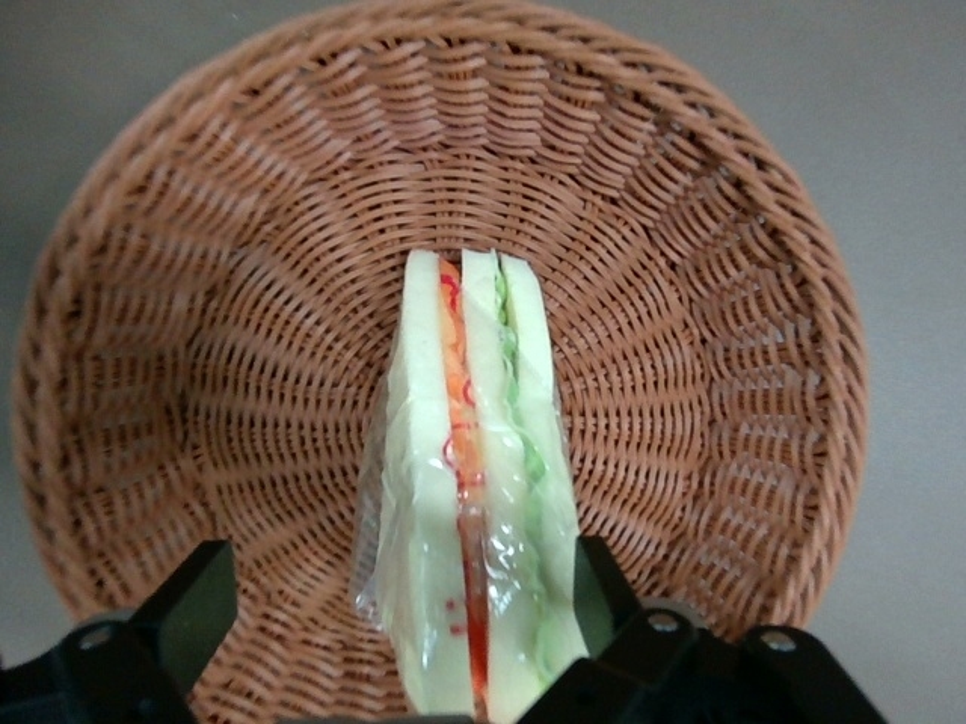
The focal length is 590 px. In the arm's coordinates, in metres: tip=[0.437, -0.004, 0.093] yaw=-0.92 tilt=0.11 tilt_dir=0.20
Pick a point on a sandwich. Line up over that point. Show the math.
Sandwich: pixel (470, 515)
Spot straight below the gripper: (444, 557)
Gap right in the image ≈ 0.007 m
Gap up in the image ≈ 0.012 m
Image right, in the arm's axes = (cos(yaw), sin(yaw)) = (cos(-0.92), sin(-0.92)) = (0.606, -0.796)
Image up, in the arm's axes = (-sin(yaw), cos(yaw)) = (0.796, 0.606)
Move = gap right · image right + gap up · image up = 0.007 · (0.606, -0.796) + 0.012 · (0.796, 0.606) = (0.014, 0.002) m
Target = tip + move = (0.437, -0.004) + (0.014, 0.002) = (0.451, -0.002) m
Distance to move = √(0.014² + 0.002²) = 0.014 m
Already lined up (within 0.02 m)? 0.014 < 0.02, so yes
